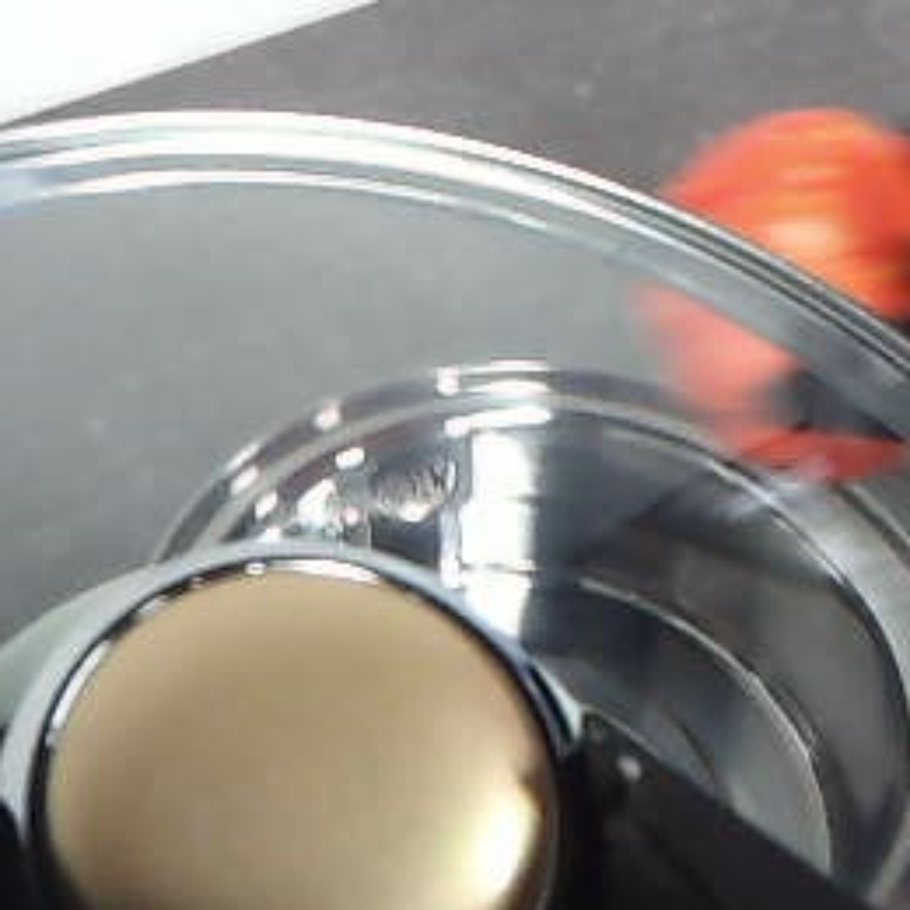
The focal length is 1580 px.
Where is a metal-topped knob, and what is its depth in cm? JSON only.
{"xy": [302, 771], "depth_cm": 11.1}
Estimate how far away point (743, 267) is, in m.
0.200
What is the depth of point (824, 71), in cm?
86.5
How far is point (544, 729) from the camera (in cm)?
11.6
